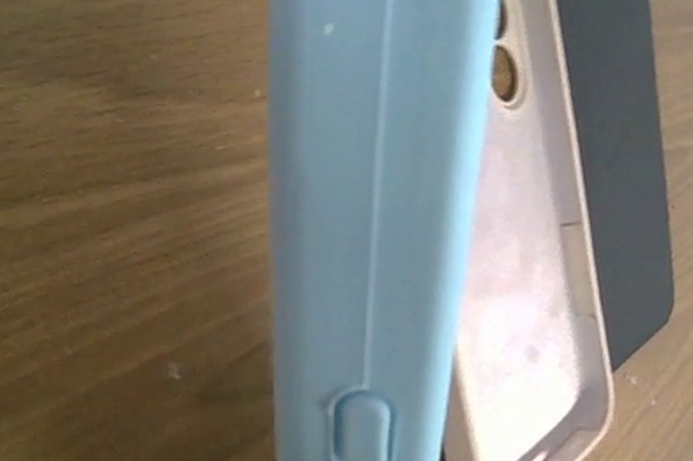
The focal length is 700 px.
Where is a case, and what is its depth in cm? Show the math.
Position in the image: (373, 235)
Edge pixels: (275, 274), (461, 293)
Size in the image = sqrt((461 - 275)**2 + (293 - 274)**2) = 187 px
True size ~ 1.4 cm
Depth = focal length * true size / size in the image = 700 * 1.4 / 187 = 5.2 cm
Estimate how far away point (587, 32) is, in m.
0.218
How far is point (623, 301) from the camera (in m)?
0.244
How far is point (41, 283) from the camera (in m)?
0.112
